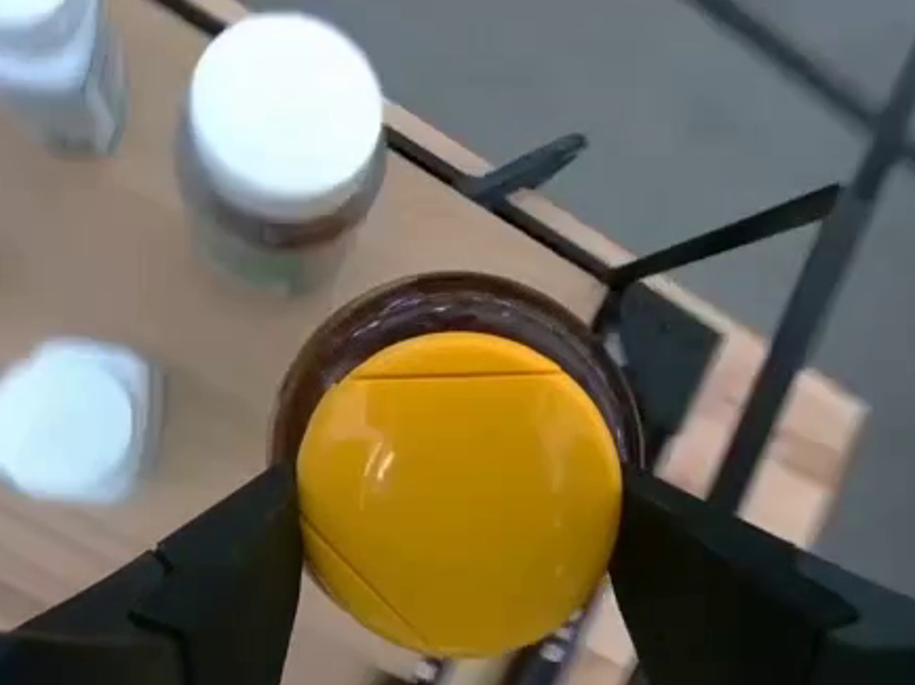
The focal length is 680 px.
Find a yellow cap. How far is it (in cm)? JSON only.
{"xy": [458, 462], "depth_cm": 9.3}
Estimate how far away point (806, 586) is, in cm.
6.5
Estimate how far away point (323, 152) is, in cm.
17.6
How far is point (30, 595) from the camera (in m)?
0.300
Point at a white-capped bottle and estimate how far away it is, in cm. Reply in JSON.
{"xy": [36, 38], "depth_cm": 20.1}
